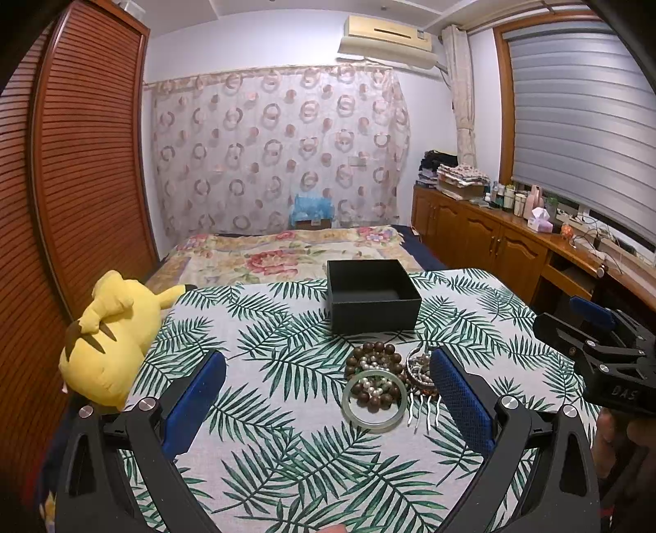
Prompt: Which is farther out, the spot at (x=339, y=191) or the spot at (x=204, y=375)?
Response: The spot at (x=339, y=191)

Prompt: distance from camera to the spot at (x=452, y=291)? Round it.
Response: Roughly 0.5m

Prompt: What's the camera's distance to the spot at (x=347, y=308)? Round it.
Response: Roughly 0.3m

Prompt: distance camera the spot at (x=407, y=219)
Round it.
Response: Roughly 2.4m

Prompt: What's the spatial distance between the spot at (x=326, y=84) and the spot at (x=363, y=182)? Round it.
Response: Roughly 1.0m

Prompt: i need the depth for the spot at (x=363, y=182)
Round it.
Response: Roughly 2.1m

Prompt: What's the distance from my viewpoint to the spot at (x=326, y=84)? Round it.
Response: Roughly 1.7m

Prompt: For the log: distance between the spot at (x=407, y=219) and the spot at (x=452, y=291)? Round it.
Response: Roughly 2.1m

